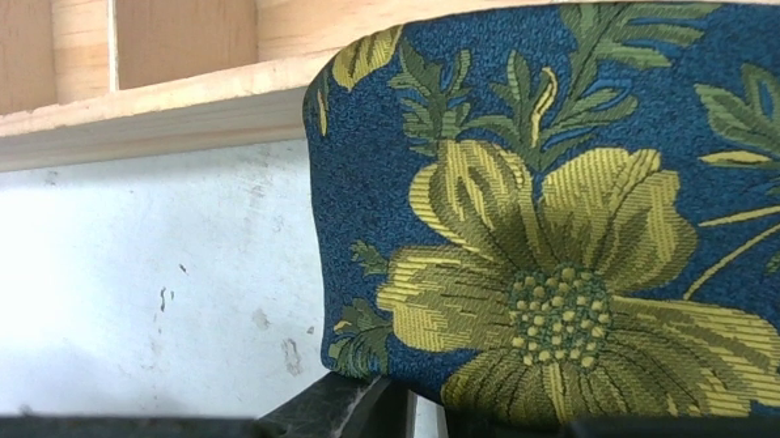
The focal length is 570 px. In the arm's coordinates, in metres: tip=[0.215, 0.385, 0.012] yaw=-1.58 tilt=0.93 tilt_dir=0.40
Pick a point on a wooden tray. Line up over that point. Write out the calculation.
Wooden tray: at (85, 50)
Spot straight below the gripper: (436, 319)
Offset right in the image ~ -0.150 m
Offset up in the image ~ 0.092 m
Image right, in the arm's axes = (cos(yaw), sin(yaw)) = (cos(-1.58), sin(-1.58)) = (-0.009, -1.000)
Image up, in the arm's axes = (-sin(yaw), cos(yaw)) = (1.000, -0.009)
Move = offset right * image right + offset up * image up = -0.150 * (-0.009, -1.000) + 0.092 * (1.000, -0.009) = (0.093, 0.149) m
New position = tip + move = (0.215, 0.385) + (0.093, 0.149) = (0.308, 0.534) m
Distance to move = sqrt(0.093**2 + 0.149**2) = 0.176 m
Lined up already (within 0.02 m)? 0.176 >= 0.02, so no
